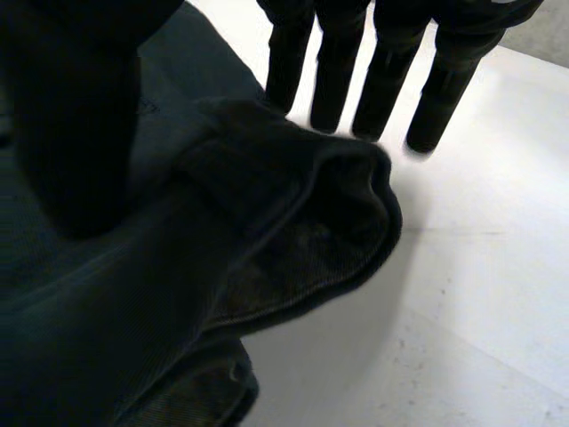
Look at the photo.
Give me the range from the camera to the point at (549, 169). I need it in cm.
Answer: ~22.9 centimeters
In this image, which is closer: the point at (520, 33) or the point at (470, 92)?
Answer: The point at (470, 92)
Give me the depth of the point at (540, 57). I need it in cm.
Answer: ~49.3 centimeters
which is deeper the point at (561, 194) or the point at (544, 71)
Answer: The point at (544, 71)
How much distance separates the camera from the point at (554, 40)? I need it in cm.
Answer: ~47.7 centimeters
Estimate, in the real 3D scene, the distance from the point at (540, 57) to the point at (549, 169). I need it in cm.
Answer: ~37.7 centimeters
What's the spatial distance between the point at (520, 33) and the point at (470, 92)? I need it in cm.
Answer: ~28.8 centimeters
